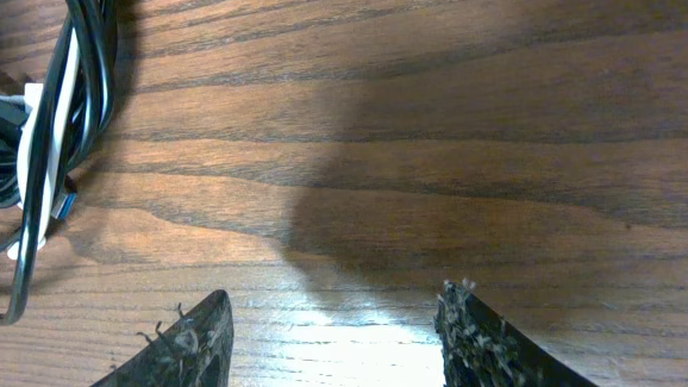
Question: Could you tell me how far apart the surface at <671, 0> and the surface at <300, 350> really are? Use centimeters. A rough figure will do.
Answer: 13 cm

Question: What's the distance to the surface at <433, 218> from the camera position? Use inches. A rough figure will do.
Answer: 4 in or so.

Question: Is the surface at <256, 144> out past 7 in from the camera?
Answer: no

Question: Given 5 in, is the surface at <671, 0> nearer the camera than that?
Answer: yes

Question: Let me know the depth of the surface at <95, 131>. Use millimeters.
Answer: Approximately 126 mm.

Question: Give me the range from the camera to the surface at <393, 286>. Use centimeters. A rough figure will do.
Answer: The depth is 11 cm.

